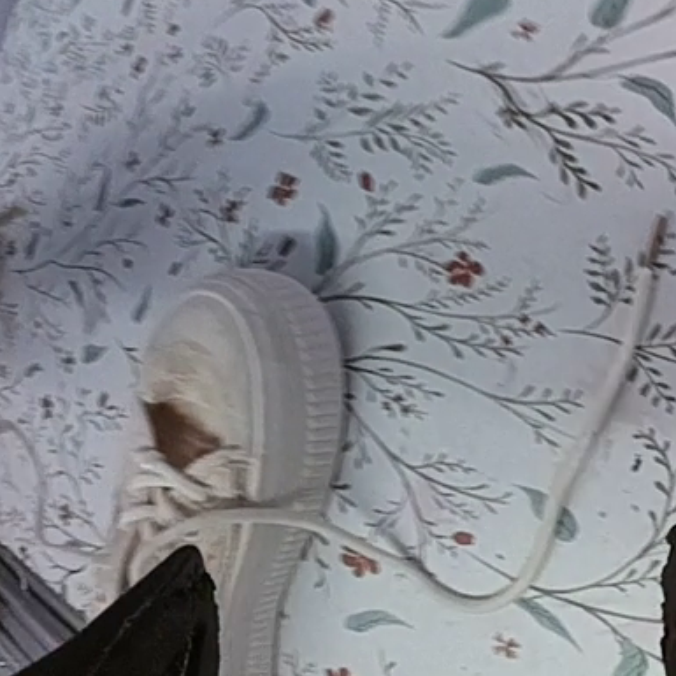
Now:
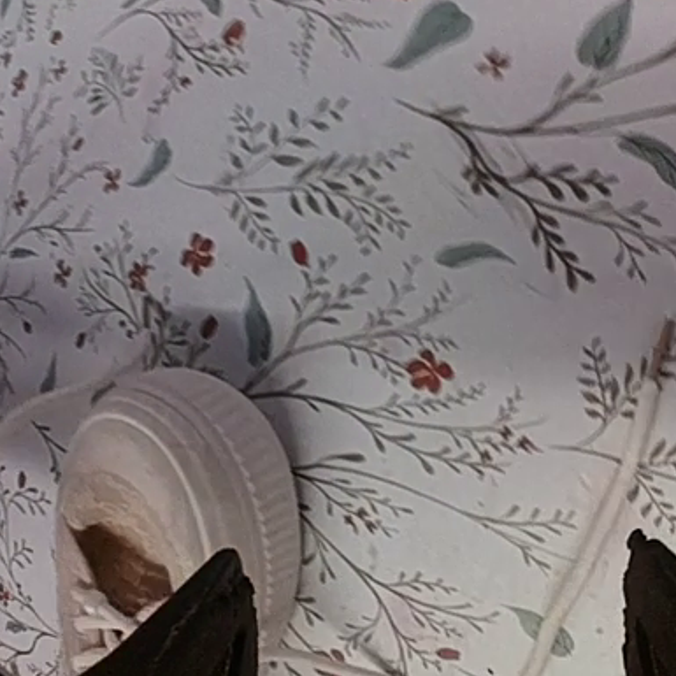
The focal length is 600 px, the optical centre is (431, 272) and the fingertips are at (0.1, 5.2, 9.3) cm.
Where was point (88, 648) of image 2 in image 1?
[136, 505]
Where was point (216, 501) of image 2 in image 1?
[274, 360]
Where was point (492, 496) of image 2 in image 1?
[510, 377]
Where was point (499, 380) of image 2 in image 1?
[521, 274]
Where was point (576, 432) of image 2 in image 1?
[584, 318]
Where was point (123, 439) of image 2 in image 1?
[203, 310]
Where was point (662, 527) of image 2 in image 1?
[660, 407]
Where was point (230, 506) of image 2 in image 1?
[285, 367]
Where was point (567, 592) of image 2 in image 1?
[572, 471]
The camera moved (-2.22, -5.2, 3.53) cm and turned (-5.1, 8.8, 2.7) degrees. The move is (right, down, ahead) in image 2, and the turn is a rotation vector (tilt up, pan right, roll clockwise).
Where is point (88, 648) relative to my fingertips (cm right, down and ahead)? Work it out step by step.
Match in image 1: (136, 505)
Lens distortion: too large to triangulate
Depth by eye ~ 15.9 cm
Right of the camera ~ -12.1 cm
Down from the camera ~ 13.3 cm
From the fingertips = (right, down, depth) - fingertips = (-12.1, 13.3, 15.9) - (0.1, 5.2, 9.3) = (-12.2, 8.1, 6.6) cm
Would closing now pinch that exact spot? no
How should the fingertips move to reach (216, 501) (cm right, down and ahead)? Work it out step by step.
Match in image 1: (274, 360)
Lens distortion: too large to triangulate
Depth by eye ~ 16.3 cm
Right of the camera ~ -6.4 cm
Down from the camera ~ 6.9 cm
From the fingertips = (right, down, depth) - fingertips = (-6.4, 6.9, 16.3) - (0.1, 5.2, 9.3) = (-6.5, 1.7, 7.0) cm
Would closing now pinch that exact spot? no
